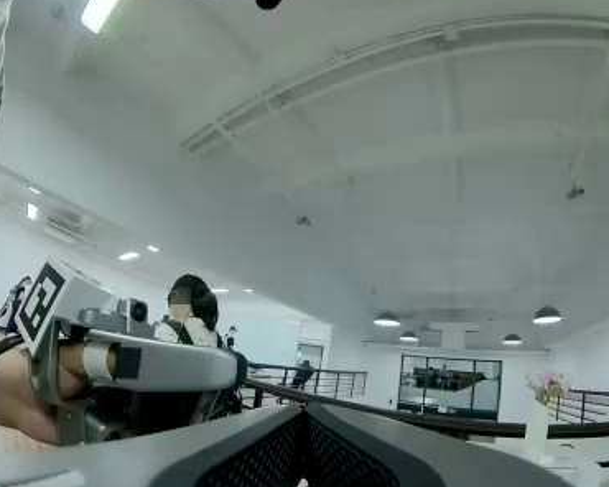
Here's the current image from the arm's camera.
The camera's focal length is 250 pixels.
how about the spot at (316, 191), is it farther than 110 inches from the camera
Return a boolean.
true
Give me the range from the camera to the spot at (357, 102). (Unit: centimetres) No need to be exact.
~238 centimetres
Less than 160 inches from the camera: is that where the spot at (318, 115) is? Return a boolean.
true
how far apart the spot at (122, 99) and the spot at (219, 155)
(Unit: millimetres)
~1324 millimetres
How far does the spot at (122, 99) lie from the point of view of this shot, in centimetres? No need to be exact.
~227 centimetres
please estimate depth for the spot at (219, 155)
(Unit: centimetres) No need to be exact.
~315 centimetres
